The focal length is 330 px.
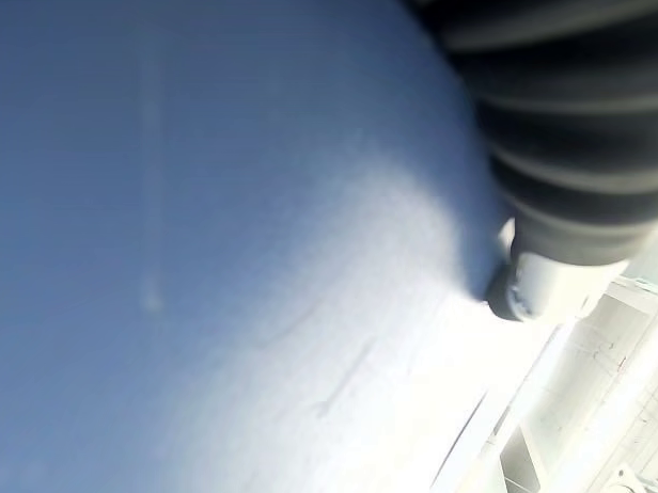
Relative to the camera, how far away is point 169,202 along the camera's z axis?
48mm

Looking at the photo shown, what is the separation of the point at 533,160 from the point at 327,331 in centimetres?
6.3

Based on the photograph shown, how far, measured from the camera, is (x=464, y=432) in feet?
0.570

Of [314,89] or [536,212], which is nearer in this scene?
[314,89]

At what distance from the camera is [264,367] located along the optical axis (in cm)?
6.9

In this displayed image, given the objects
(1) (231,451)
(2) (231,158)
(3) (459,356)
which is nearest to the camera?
(2) (231,158)

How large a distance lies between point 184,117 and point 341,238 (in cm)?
3.5

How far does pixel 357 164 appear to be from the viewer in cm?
6.6

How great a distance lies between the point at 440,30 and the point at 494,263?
0.080 meters

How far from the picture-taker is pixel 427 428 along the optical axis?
0.138m

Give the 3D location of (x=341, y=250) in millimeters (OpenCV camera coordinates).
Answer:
(3, 1, 70)

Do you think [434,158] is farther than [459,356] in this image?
No

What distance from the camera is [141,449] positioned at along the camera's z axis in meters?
0.058

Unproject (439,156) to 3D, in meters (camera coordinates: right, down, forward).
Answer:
(0.026, -0.021, 0.079)

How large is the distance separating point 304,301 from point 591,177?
0.225ft

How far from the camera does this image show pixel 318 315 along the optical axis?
0.239 feet

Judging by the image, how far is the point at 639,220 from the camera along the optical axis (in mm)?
78

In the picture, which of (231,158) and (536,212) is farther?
(536,212)

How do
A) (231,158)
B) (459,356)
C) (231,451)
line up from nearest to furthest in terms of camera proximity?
(231,158) → (231,451) → (459,356)

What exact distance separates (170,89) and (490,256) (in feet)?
0.350

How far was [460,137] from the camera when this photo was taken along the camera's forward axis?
0.082 meters

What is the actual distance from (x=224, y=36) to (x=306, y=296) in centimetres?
4.5

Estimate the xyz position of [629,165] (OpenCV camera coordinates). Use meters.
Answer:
(0.061, -0.016, 0.068)
